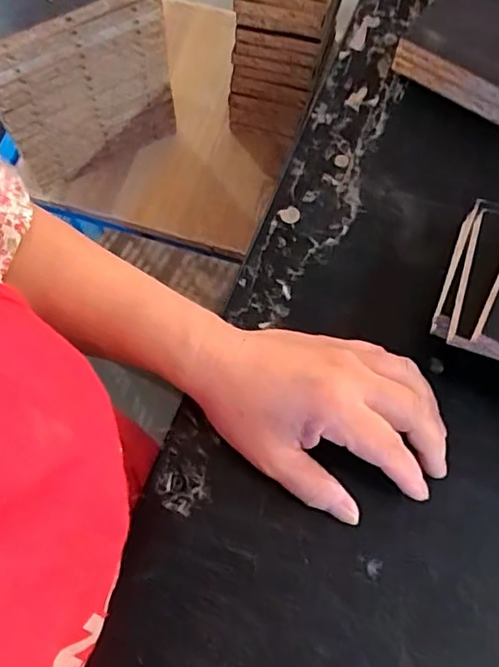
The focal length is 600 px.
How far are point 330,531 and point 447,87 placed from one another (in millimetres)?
335

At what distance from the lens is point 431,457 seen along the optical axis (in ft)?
1.162

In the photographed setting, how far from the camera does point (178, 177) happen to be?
74.6 cm

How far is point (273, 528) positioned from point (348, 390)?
0.313 feet

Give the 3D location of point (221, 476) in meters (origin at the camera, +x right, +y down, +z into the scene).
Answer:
(-0.017, 0.085, 0.364)

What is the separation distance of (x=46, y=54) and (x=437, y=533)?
0.515 m

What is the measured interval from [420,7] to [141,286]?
0.349 meters

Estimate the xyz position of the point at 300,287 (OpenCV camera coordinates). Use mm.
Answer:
(34, -32, 411)

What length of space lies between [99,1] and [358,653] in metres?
0.542

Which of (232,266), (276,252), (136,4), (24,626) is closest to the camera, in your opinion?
(24,626)

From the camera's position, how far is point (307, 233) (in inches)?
16.72

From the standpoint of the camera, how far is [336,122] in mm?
457

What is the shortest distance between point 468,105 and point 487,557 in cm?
32.0

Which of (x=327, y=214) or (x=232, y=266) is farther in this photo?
(x=232, y=266)

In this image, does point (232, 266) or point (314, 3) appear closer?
point (314, 3)

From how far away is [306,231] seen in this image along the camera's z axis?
16.74 inches

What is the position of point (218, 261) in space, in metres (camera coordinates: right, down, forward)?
(-0.038, -0.088, 0.719)

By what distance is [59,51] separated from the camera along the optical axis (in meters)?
0.549

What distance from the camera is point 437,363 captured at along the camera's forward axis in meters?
0.394

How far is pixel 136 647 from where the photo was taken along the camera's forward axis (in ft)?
1.072

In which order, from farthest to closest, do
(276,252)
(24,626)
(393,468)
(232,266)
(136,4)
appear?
(232,266) → (136,4) → (276,252) → (393,468) → (24,626)

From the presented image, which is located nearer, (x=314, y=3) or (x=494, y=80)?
(x=494, y=80)

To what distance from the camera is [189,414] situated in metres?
0.377
